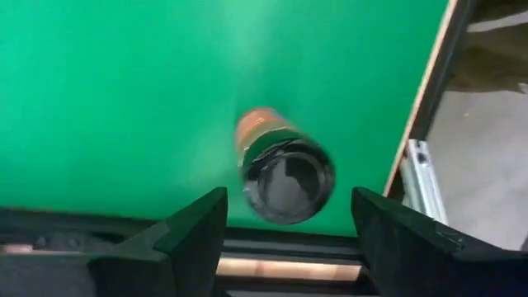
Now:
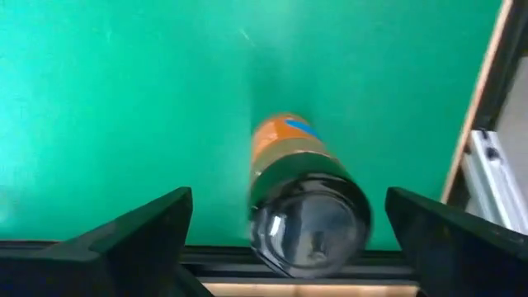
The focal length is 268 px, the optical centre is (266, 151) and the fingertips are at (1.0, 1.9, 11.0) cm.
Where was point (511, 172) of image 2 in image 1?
[434, 173]
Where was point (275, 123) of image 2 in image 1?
[259, 112]
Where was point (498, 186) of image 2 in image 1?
[425, 184]
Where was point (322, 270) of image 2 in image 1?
[292, 217]
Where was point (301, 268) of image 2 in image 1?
[277, 213]
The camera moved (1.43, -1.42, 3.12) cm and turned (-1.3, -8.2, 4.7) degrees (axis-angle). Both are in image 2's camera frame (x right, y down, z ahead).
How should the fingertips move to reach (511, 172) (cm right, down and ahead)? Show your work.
Same point in image 1: (434, 173)
Lens distortion: small
Without the rotation = (434, 173) rotated by (1.3, 8.2, -4.7) degrees = (494, 152)
Parallax in y = 152 − 172 = -20 px
Pixels from centre = 152 − 151 = 1 px
Depth = (focal length × move down − pixels from centre × move ahead) / parallax = (268 × (-1.42) − 1 × 3.12) / (-20) = (-380.56 − 3.12) / (-20) = -383.68 / (-20) = 19.2 cm
Right of the camera ≈ 17.8 cm
Down from the camera ≈ 1.5 cm
Offset = (right, down, depth) − fingertips = (17.8, 1.5, 19.2) − (1.0, 1.9, 11.0) = (16.8, -0.4, 8.2) cm
Between the fingers? no
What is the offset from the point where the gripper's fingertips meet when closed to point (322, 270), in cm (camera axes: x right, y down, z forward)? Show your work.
Same point in image 1: (292, 217)
Lens distortion: small
Without the rotation = (292, 217) rotated by (1.3, 8.2, -4.7) degrees = (337, 208)
Parallax in y = 208 − 270 = -62 px
Pixels from centre = 208 − 151 = 57 px
Depth = (focal length × move down − pixels from centre × move ahead) / parallax = (268 × (-1.42) − 57 × 3.12) / (-62) = (-380.56 − 177.84) / (-62) = -558.4 / (-62) = 9.0 cm
Right of the camera = (x − centre x) × depth / focal length = (322 − 266) × 9.0 / 268 = 1.9 cm
Down from the camera = (y − centre y) × depth / focal length = (270 − 151) × 9.0 / 268 = 4.0 cm
Offset = (right, down, depth) − fingertips = (1.9, 4.0, 9.0) − (1.0, 1.9, 11.0) = (0.9, 2.1, -2.0) cm
Between the fingers? maybe
